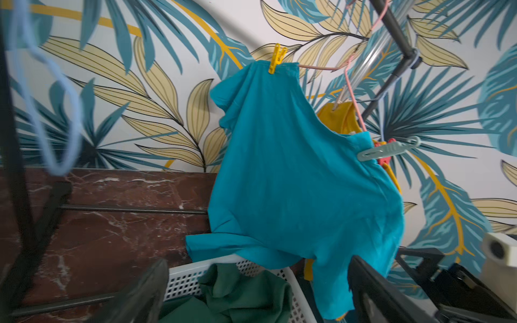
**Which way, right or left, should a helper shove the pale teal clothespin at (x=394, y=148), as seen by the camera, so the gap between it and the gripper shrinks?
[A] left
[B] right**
A

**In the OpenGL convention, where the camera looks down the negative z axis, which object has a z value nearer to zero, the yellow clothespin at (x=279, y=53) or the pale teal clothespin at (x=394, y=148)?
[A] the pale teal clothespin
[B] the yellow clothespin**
A

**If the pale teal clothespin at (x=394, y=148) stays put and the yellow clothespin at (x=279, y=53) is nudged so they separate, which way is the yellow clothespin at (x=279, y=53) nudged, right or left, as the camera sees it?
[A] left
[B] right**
A

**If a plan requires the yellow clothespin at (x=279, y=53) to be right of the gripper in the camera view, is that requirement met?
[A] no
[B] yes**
B

